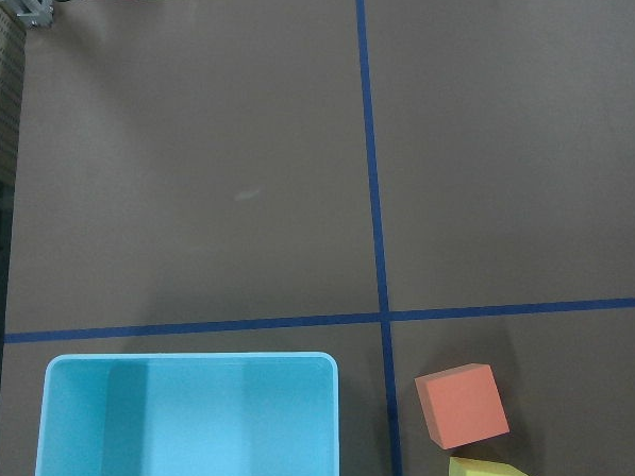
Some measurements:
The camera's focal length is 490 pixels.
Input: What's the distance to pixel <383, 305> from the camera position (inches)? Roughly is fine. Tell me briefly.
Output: Its depth is about 21in.
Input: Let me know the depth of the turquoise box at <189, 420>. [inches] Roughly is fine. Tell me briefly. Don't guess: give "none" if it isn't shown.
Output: Roughly 20in from the viewpoint.
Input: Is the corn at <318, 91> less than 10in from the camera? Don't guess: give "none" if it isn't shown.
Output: none
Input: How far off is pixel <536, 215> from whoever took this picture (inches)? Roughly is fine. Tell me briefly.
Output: That's 22in.
